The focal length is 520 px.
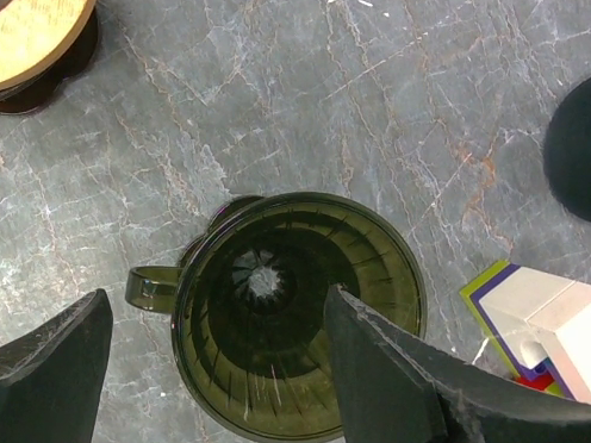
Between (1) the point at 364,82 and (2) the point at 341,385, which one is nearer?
(2) the point at 341,385

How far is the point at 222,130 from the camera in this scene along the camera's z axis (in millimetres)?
273

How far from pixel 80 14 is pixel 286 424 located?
17.7 centimetres

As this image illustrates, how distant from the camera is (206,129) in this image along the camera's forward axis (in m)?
0.271

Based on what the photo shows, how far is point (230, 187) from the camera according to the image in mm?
277

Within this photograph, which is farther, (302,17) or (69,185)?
(302,17)

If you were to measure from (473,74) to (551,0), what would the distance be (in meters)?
0.060

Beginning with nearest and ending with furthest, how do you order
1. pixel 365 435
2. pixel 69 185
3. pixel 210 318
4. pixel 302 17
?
pixel 365 435 → pixel 210 318 → pixel 69 185 → pixel 302 17

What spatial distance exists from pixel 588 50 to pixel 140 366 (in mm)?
312

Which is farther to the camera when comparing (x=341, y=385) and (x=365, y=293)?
(x=365, y=293)

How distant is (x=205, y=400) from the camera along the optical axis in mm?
200

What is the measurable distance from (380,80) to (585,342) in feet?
0.533

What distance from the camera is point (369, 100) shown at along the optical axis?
11.54 inches

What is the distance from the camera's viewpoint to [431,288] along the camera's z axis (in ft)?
1.033

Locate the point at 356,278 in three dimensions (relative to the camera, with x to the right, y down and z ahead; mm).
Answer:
(27, 27, 246)

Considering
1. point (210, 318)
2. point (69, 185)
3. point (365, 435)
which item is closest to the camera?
point (365, 435)

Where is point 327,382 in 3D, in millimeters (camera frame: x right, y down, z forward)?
(14, 74, 237)

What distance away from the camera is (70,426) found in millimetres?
101

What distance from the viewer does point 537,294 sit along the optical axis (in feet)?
0.904

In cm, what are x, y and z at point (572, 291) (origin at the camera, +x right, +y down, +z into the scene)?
(13.0, 3.4, 26.3)

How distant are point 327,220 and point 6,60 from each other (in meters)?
0.135

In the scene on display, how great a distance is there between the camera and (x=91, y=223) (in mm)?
259

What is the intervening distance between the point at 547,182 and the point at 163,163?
0.224m
